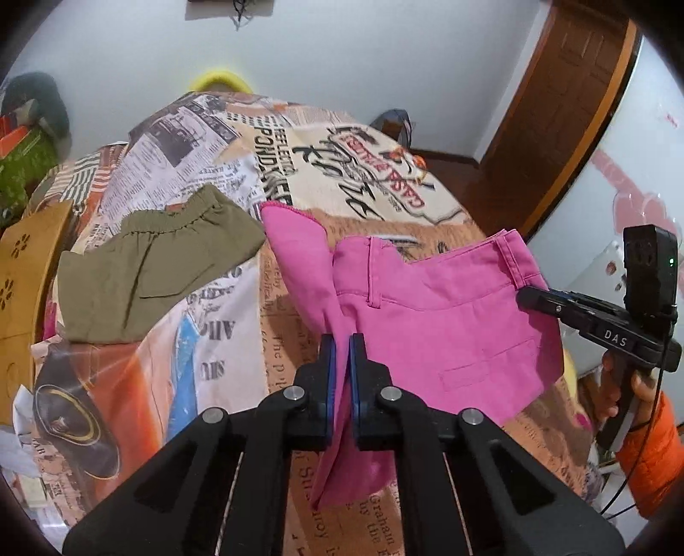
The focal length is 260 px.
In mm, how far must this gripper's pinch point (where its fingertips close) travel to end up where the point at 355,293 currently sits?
30

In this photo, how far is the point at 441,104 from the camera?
150.9cm

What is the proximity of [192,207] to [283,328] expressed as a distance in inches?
10.77

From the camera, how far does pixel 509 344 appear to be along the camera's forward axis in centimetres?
17.9

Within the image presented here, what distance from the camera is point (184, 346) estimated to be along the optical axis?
20.4 centimetres

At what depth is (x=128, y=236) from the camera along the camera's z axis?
0.947 feet

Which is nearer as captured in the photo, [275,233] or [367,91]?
[275,233]

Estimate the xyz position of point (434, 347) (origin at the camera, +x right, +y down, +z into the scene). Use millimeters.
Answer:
(63, 49, 168)

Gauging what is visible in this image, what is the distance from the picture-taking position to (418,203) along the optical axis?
455mm

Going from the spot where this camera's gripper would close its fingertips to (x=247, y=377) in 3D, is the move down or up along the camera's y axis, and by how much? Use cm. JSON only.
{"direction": "down", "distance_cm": 4.4}

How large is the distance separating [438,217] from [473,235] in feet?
0.236

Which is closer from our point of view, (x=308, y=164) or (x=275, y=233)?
(x=275, y=233)

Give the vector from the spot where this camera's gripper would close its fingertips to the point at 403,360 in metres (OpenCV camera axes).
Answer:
(0.036, 0.016, 0.018)

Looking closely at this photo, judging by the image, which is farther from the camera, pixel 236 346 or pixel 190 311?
pixel 190 311

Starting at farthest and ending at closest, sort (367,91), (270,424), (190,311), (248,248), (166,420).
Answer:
(367,91), (248,248), (190,311), (166,420), (270,424)

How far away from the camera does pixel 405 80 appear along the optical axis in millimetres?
1276

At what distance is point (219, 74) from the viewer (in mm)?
889

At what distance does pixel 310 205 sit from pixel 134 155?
0.437 metres

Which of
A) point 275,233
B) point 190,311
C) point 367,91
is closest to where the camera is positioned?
point 275,233

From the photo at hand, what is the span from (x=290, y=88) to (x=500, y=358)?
1.486 metres

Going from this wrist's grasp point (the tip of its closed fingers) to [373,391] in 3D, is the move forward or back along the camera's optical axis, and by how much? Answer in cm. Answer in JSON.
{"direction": "back", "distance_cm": 4.9}

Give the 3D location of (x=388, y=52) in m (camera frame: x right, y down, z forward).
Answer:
(0.257, -1.285, 1.087)

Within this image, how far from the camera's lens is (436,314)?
0.598 feet

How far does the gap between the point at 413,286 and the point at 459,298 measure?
50mm

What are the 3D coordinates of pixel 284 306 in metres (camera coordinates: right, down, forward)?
(-0.054, 0.029, 0.235)

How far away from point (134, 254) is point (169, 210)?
117 millimetres

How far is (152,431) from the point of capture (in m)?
0.169
